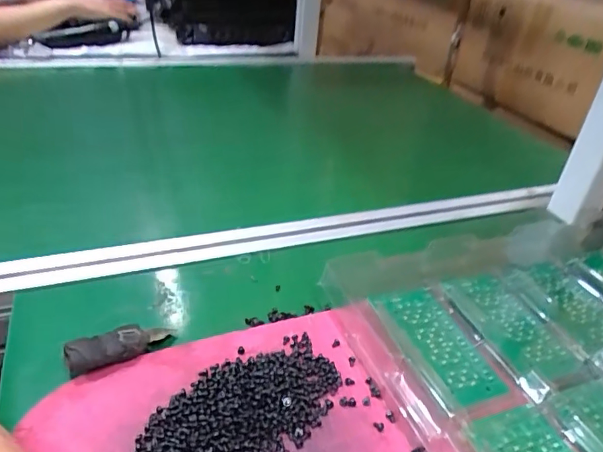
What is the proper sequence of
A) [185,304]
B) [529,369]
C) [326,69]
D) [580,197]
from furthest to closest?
[326,69] > [580,197] > [185,304] > [529,369]

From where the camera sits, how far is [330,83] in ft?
3.13

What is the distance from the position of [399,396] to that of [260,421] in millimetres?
90

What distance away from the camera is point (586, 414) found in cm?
30.9

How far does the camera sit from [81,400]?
0.30m

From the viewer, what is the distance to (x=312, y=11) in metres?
0.91

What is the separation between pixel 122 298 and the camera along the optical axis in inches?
15.08

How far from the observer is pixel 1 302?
0.39 metres

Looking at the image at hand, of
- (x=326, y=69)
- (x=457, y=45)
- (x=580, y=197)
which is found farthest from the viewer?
(x=457, y=45)

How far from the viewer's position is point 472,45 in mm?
1236

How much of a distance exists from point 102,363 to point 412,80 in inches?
34.07

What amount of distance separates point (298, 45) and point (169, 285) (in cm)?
69.1

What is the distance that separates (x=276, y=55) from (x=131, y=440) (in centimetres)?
91.7

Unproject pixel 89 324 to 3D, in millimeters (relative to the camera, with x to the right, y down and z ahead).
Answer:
(-159, 74, 361)

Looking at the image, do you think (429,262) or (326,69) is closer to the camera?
(429,262)

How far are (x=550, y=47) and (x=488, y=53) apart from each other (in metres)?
0.16

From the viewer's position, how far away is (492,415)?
0.986 ft

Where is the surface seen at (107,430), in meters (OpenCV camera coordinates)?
(-0.114, 0.120, 0.282)

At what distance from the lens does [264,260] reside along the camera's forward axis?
1.446 feet

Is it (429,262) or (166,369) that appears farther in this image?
(429,262)

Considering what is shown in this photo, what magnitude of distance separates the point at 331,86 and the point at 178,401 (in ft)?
2.56

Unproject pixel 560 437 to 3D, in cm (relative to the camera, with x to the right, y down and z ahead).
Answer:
(15.8, 12.9, 29.3)

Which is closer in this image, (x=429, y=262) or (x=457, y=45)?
(x=429, y=262)
